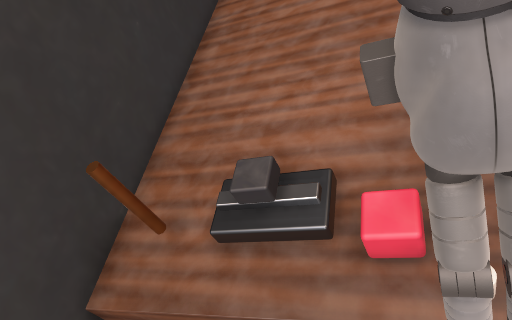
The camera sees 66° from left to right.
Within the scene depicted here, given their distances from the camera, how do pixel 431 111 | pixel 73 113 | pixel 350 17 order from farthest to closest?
pixel 350 17 > pixel 73 113 > pixel 431 111

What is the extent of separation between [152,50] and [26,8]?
26.0cm

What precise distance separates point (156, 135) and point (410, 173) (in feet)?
1.515

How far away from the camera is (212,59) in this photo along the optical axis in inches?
33.83

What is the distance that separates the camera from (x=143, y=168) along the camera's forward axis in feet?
2.298

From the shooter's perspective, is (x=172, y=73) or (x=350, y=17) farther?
(x=172, y=73)

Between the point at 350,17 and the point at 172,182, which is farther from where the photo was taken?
the point at 350,17

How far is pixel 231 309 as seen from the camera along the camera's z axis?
1.531ft

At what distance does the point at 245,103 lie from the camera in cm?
71.1

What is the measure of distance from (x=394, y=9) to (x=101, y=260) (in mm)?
651

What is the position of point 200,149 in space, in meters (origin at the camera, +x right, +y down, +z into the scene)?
(-0.095, -0.018, 0.679)

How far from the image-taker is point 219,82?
0.790 meters

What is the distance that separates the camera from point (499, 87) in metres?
0.141

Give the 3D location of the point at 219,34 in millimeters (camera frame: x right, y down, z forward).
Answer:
(-85, -292, 920)

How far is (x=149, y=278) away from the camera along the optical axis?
545 millimetres

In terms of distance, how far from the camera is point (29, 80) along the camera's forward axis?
1.699 ft

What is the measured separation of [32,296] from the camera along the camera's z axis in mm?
488

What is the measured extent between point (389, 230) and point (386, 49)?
252 millimetres

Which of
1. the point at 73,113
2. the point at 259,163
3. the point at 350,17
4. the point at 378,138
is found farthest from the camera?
the point at 350,17

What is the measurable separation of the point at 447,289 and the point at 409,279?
0.226m

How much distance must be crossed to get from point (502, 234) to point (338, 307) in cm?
26.1

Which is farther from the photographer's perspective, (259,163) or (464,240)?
(259,163)

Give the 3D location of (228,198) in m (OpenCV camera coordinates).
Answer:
(-0.036, 0.051, 0.518)
